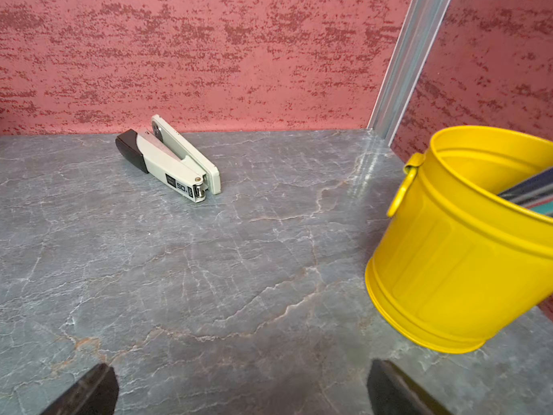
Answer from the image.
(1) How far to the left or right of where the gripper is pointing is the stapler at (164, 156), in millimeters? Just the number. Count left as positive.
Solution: 86
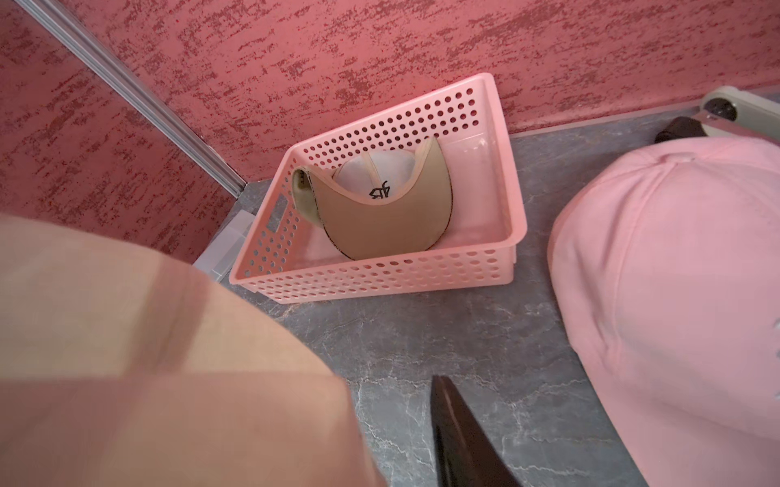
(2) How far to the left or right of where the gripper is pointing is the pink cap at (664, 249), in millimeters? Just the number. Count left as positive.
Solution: -161
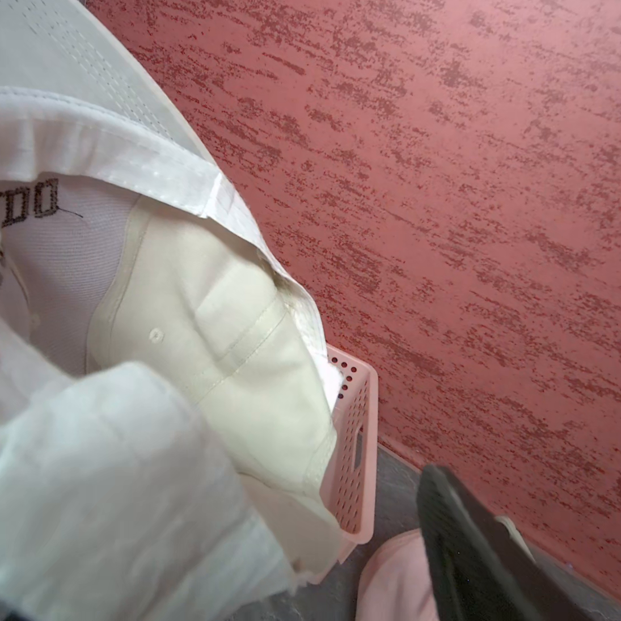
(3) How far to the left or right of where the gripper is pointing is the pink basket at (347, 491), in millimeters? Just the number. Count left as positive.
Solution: -58
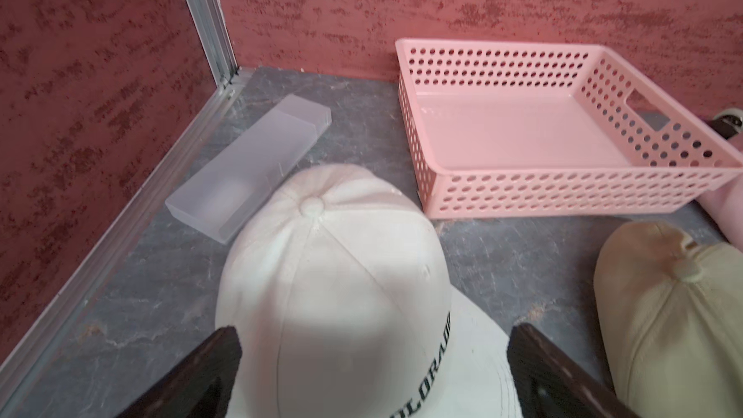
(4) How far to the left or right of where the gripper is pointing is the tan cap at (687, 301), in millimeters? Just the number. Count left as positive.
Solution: -205
